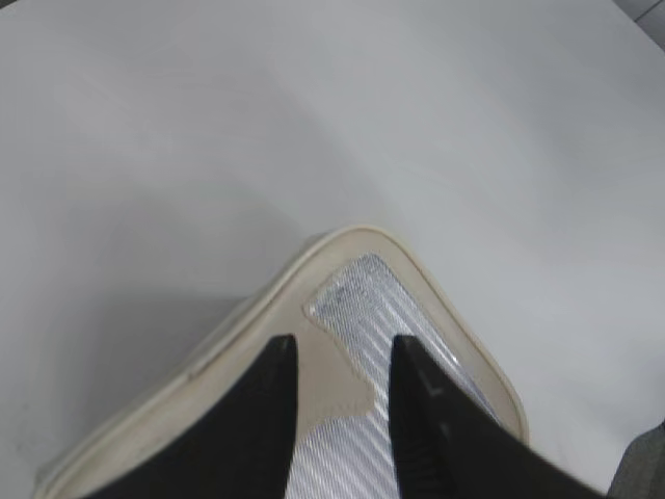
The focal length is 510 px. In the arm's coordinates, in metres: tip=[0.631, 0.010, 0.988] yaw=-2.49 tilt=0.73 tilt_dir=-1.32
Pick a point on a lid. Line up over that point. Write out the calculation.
Lid: at (358, 301)
Going straight down, the gripper lands at: (219, 385)
Offset right in the image: about 0.041 m
Offset up in the image: about 0.035 m
Image right, in the arm's axes = (cos(yaw), sin(yaw)) = (cos(-2.49), sin(-2.49)) = (-0.795, -0.606)
Image up, in the arm's axes = (-sin(yaw), cos(yaw)) = (0.606, -0.795)
Move = offset right * image right + offset up * image up = 0.041 * (-0.795, -0.606) + 0.035 * (0.606, -0.795) = (-0.011, -0.053) m
Goal = tip + move = (0.631, 0.010) + (-0.011, -0.053) = (0.620, -0.043) m
Length of the move = sqrt((-0.011)^2 + (-0.053)^2) = 0.054 m
Lined up already (within 0.02 m)? 0.054 >= 0.02, so no
